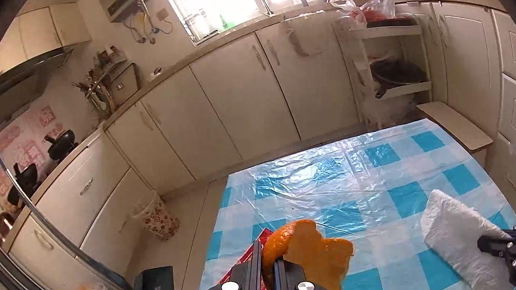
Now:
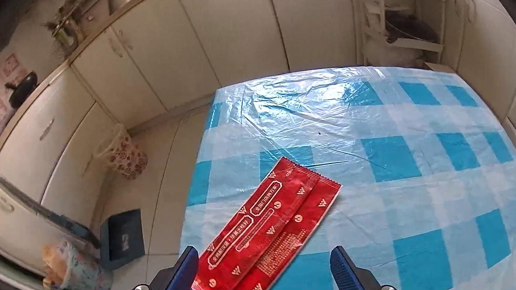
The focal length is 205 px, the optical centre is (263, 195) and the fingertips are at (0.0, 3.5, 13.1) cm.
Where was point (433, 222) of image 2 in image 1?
[370, 263]
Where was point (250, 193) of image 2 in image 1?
[244, 252]
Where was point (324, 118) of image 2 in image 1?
[298, 196]
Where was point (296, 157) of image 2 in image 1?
[274, 227]
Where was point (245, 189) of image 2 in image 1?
[241, 249]
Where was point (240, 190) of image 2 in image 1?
[238, 250]
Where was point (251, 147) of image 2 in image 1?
[247, 222]
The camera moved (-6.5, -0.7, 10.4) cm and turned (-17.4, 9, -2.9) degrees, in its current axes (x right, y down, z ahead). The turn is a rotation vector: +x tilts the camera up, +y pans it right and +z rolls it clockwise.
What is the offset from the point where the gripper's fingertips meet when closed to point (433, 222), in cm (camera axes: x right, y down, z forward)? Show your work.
In image 1: (370, 263)
Lens distortion: too large to triangulate
Depth by eye ~ 13.7 cm
Right of the camera ~ 15.4 cm
Down from the camera ~ 2.4 cm
From the fingertips = (right, down, depth) - fingertips = (15.4, 2.4, 13.7) - (0.0, 3.5, 13.1) = (15.4, -1.1, 0.6) cm
Is that point where the fingertips would close? no
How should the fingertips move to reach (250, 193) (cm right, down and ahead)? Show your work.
In image 1: (244, 252)
Lens distortion: small
Corrected for the turn = (244, 252) rotated by (17.4, -9, 2.9) degrees = (211, 187)
Parallax in x = 211 - 250 = -39 px
Pixels from centre = 211 - 263 = -52 px
Depth = (focal length * move right - pixels from centre * move ahead) / parallax = (205 * (-6.5) - (-52) * 10.4) / (-39) = (-1332.5 - (-540.8)) / (-39) = -791.7 / (-39) = 20.3 cm
Right of the camera = (x - centre x) * depth / focal length = (250 - 263) * 20.3 / 205 = -1.3 cm
Down from the camera = (y - centre y) * depth / focal length = (193 - 195) * 20.3 / 205 = -0.2 cm
From the fingertips = (right, down, depth) - fingertips = (-1.3, -0.2, 20.3) - (0.0, 3.5, 13.1) = (-1.3, -3.7, 7.2) cm
Is that point where the fingertips would close? no
